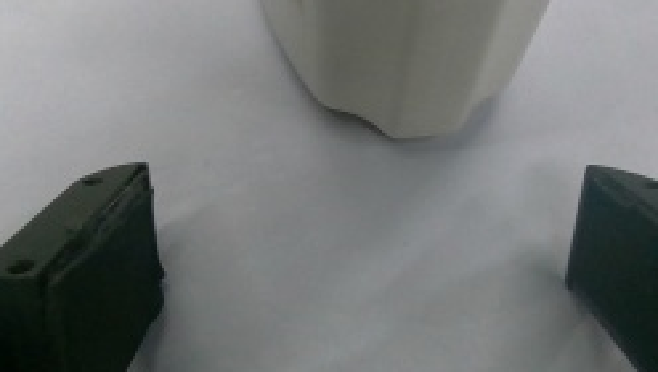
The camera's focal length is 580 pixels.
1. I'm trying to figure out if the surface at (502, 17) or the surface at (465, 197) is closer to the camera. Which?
the surface at (502, 17)
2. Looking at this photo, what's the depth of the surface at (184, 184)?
114 millimeters
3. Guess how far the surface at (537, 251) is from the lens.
111 millimeters
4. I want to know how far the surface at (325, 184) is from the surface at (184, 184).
28 millimeters
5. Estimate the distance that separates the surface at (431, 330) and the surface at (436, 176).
31 millimeters
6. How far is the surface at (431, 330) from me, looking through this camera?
103 millimeters
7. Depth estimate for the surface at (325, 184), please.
115 millimeters
